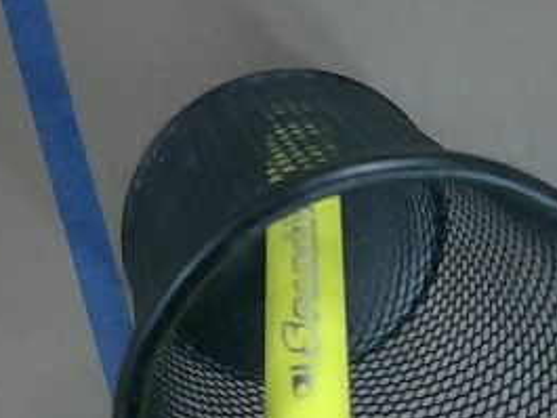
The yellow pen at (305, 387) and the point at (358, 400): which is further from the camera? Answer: the point at (358, 400)
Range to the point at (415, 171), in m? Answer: roughly 0.165 metres
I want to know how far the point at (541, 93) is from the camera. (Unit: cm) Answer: roughly 25.0 centimetres
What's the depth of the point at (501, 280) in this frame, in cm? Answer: roughly 23.0 centimetres
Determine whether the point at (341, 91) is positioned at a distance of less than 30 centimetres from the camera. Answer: yes
